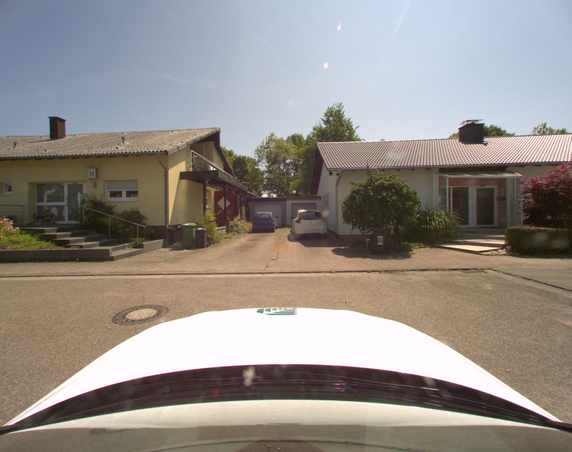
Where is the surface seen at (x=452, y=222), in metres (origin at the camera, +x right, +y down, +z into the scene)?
(7.11, -0.15, 11.04)

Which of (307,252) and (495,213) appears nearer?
(307,252)

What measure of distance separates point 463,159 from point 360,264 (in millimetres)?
9543

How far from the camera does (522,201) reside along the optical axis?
10.9m

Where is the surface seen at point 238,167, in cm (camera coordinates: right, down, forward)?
(-1139, -1352, 5697)

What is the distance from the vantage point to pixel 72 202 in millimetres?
11394

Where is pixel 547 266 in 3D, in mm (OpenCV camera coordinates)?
(6948, 1050, 7033)

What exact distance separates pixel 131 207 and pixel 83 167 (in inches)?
118

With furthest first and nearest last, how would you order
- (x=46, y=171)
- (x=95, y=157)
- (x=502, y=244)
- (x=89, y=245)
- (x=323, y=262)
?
(x=46, y=171)
(x=95, y=157)
(x=502, y=244)
(x=89, y=245)
(x=323, y=262)

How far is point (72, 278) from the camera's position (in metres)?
5.81

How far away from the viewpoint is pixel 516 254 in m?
8.85

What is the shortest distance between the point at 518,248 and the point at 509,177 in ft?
12.3

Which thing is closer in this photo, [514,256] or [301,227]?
[514,256]

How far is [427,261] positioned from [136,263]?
8732 mm

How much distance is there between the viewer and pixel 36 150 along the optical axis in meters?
11.7

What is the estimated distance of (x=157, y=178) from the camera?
426 inches

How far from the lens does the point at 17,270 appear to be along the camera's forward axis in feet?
21.1

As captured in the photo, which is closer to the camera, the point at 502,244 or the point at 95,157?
the point at 502,244

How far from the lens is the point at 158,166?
35.4ft

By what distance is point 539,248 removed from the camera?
8993 mm

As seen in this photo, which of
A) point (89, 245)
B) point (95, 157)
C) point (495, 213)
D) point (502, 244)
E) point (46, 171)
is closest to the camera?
point (89, 245)

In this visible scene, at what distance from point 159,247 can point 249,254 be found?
421 cm

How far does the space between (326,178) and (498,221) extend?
9688mm
